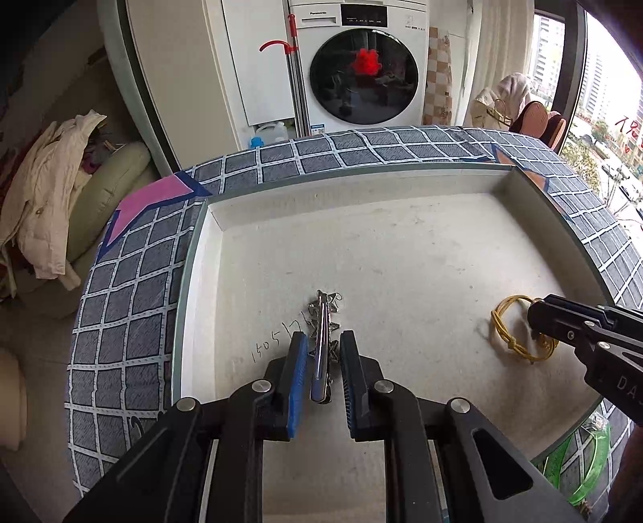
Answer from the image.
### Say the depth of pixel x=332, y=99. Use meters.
About 0.900m.

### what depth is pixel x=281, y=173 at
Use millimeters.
238mm, roughly.

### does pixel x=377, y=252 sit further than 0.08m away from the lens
Yes

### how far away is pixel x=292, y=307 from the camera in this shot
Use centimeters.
I'd say 14.8cm.

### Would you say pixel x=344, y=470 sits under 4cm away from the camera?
No

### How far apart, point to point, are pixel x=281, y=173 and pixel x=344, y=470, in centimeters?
Just about 25.3cm.

